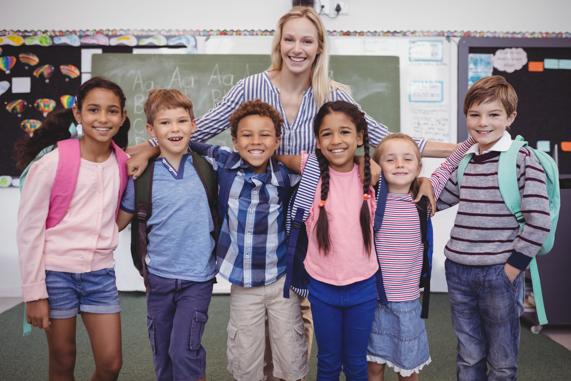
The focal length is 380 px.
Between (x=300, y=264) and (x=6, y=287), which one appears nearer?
(x=300, y=264)

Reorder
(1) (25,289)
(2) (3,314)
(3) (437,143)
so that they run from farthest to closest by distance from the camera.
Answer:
(2) (3,314), (3) (437,143), (1) (25,289)

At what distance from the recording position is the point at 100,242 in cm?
133

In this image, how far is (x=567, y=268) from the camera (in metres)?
2.47

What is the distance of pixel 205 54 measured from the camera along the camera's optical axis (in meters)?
3.20

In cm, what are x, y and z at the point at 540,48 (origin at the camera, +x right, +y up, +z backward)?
(218, 121, -323)

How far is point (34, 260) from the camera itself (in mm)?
1239

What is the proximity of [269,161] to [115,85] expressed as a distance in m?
0.63

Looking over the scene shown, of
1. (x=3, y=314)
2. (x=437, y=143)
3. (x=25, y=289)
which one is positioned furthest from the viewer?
(x=3, y=314)

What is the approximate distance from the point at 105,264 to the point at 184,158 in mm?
465

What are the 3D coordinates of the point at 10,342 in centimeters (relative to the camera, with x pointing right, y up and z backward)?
(-170, -94, -237)

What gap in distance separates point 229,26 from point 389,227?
2.55 metres

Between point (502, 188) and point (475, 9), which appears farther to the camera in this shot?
point (475, 9)

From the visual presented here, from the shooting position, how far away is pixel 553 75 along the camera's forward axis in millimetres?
3249

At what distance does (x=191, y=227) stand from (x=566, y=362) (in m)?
2.20

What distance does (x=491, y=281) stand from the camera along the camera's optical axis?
1299 millimetres

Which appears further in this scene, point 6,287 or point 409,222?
point 6,287

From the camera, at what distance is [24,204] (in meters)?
1.24

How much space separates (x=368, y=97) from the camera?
10.6 ft

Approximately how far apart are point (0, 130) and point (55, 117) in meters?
2.47

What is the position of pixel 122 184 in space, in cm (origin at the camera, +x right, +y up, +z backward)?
(-59, 2, -139)

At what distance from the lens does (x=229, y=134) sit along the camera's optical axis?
3289 mm

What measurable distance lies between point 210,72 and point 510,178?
2.54 m
